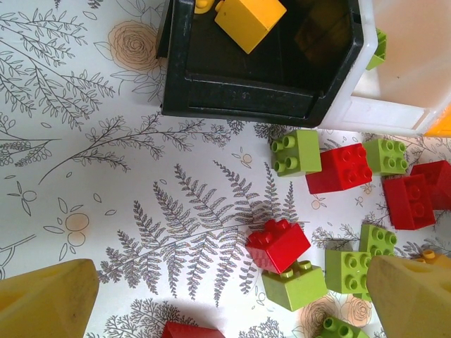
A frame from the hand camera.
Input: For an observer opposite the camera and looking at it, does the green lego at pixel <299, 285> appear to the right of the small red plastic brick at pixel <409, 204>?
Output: Yes.
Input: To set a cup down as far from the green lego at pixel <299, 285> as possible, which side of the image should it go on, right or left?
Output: Left.
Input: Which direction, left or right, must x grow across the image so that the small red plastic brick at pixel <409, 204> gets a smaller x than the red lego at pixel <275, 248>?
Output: Left.
